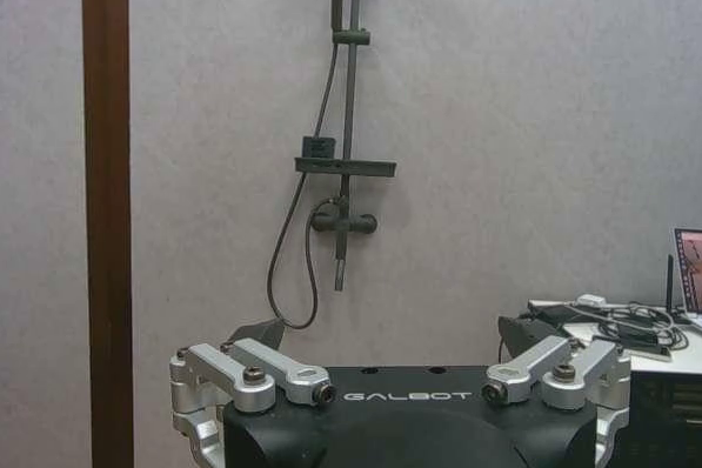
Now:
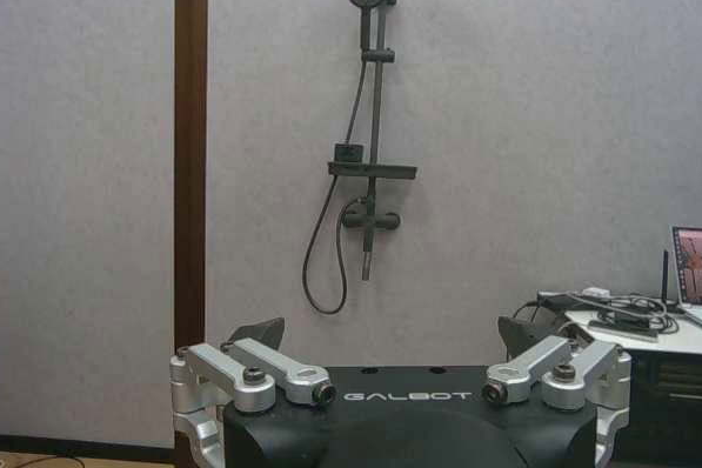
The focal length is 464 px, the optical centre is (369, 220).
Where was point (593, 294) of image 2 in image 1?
[589, 303]
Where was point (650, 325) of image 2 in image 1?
[659, 340]
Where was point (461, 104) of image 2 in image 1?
[444, 93]
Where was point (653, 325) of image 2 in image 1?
[661, 340]
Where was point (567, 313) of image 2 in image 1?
[565, 326]
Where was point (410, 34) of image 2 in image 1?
[388, 14]
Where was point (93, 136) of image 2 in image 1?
[18, 127]
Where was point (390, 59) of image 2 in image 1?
[366, 41]
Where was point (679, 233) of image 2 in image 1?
[681, 235]
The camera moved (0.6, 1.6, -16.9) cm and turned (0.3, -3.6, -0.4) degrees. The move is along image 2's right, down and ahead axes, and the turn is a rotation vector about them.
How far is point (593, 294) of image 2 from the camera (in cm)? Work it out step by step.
Same point in image 1: (589, 303)
Lens distortion: small
Without the rotation = (589, 303) rotated by (-0.3, 3.6, 0.4) degrees = (625, 310)
Disparity in x = 625 - 593 = 32 px
Pixels from centre = 625 - 369 = 256 px
Depth = (focal length * move right - pixels from centre * move ahead) / disparity = (464 * 0.6 - 256 * (-16.9)) / 32 = (278.4 - (-4326.4)) / 32 = 4604.8 / 32 = 143.9 cm
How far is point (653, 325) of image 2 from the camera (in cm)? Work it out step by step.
Same point in image 1: (661, 340)
Lens distortion: small
Without the rotation = (661, 340) rotated by (-0.3, 3.6, 0.4) degrees = (703, 350)
Disparity in x = 703 - 653 = 50 px
Pixels from centre = 703 - 369 = 334 px
Depth = (focal length * move right - pixels from centre * move ahead) / disparity = (464 * 0.6 - 334 * (-16.9)) / 50 = (278.4 - (-5644.6)) / 50 = 5923 / 50 = 118.5 cm
